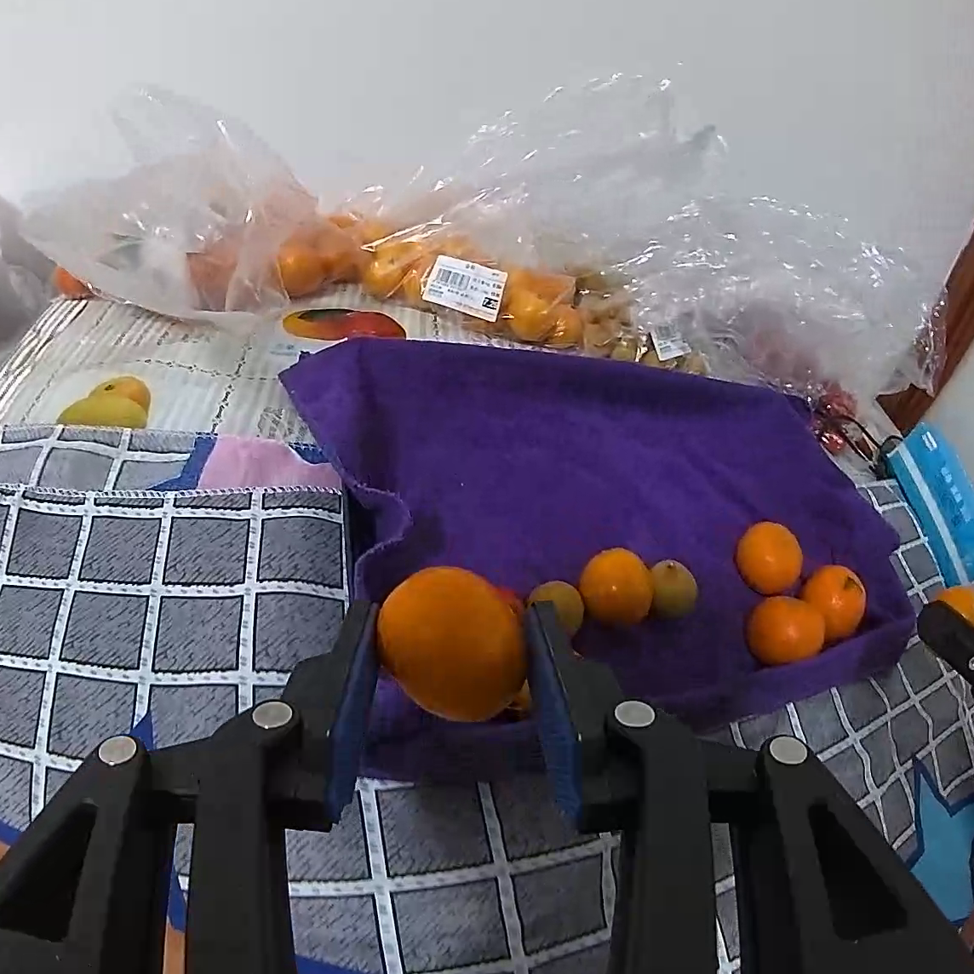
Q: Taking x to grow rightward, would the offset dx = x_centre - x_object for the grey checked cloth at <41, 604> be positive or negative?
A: positive
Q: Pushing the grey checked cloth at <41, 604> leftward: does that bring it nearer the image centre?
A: no
